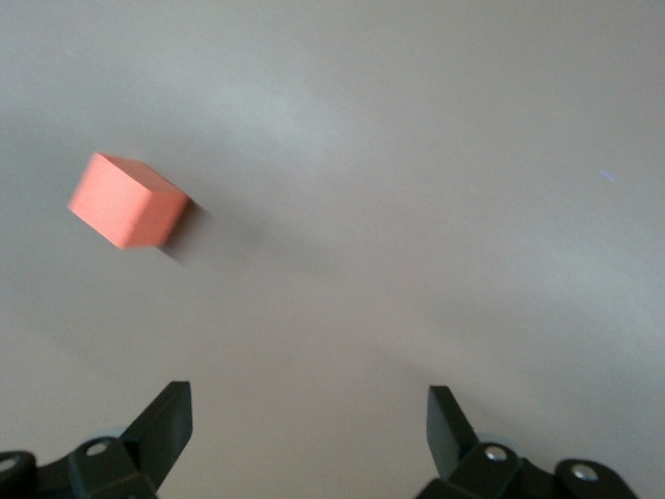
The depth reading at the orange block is thirty-four centimetres.
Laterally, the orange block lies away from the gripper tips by seventeen centimetres left.
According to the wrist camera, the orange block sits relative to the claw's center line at nine centimetres up.
